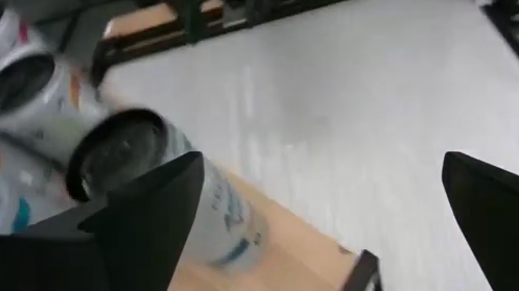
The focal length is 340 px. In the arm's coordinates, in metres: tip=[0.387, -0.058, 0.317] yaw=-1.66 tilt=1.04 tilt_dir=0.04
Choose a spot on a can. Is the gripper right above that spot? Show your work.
Can: pixel (123, 154)
Going straight down, the gripper lands at: (360, 282)
Gap right in the picture ≈ -0.097 m
Gap up in the picture ≈ 0.029 m
Picture right, in the arm's axes = (cos(yaw), sin(yaw)) = (cos(-1.66), sin(-1.66)) = (-0.089, -0.996)
Picture up, in the arm's axes = (-sin(yaw), cos(yaw)) = (0.996, -0.089)
Move = gap right × picture right + gap up × picture up = -0.097 × (-0.089, -0.996) + 0.029 × (0.996, -0.089) = (0.038, 0.094) m
New position = tip + move = (0.387, -0.058) + (0.038, 0.094) = (0.425, 0.036) m
Length of the move = √(0.038² + 0.094²) = 0.101 m
Lined up (within 0.02 m)? 0.101 ≥ 0.02, so no
